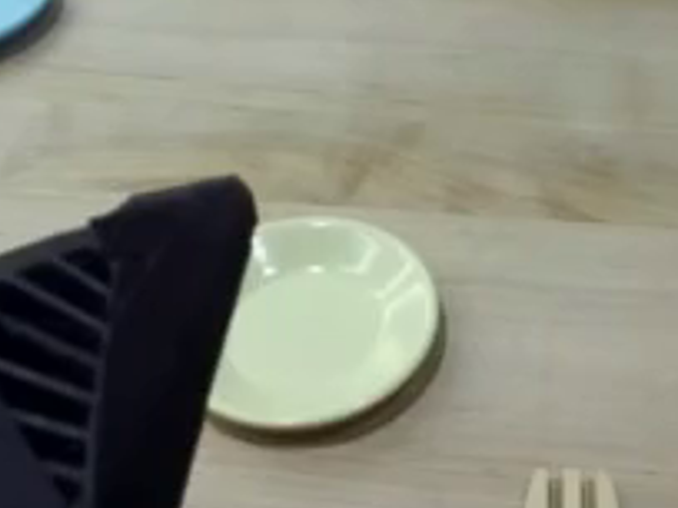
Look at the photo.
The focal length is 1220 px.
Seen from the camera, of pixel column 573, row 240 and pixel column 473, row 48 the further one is pixel column 473, row 48.
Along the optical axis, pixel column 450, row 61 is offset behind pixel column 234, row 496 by 12.1 centimetres.
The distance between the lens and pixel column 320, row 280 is 38.2 centimetres.
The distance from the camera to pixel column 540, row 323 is 36.7 centimetres.
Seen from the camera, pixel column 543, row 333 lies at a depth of 36.4 centimetres.
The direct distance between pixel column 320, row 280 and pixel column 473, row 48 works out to 13.4 centimetres.
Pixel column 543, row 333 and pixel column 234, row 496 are 10.0 centimetres apart.
